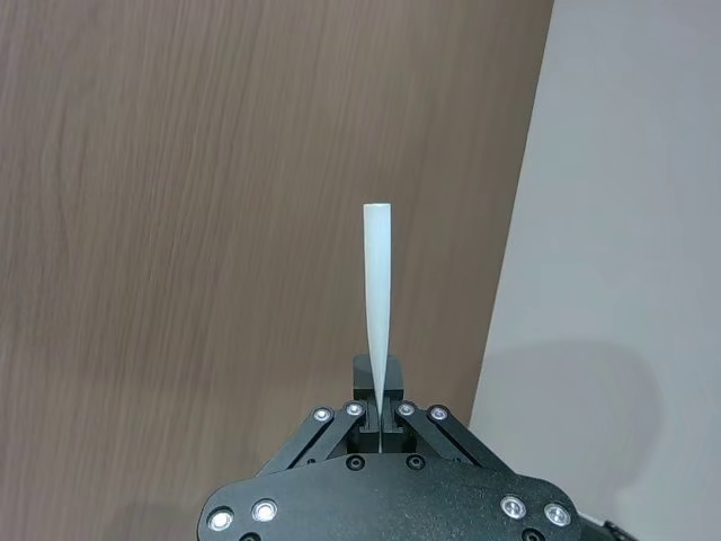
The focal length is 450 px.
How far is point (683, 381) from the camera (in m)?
0.552
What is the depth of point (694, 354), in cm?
54.6
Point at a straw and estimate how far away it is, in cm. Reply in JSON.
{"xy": [377, 293], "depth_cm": 15.7}
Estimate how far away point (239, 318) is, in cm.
33.4
